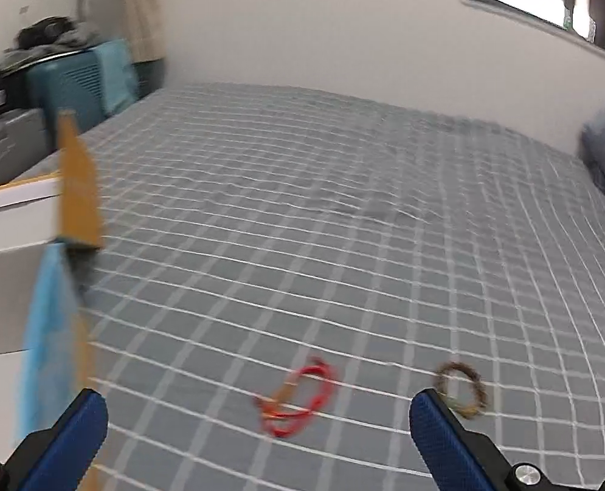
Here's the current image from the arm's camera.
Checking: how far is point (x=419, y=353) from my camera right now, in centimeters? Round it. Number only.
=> 35
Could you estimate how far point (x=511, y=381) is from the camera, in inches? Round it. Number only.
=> 13
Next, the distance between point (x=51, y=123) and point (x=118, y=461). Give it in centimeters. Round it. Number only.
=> 95
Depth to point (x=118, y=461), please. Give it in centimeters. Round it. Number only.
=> 22
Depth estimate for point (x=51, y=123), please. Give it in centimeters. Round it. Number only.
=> 82
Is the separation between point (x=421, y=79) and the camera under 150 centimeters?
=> yes
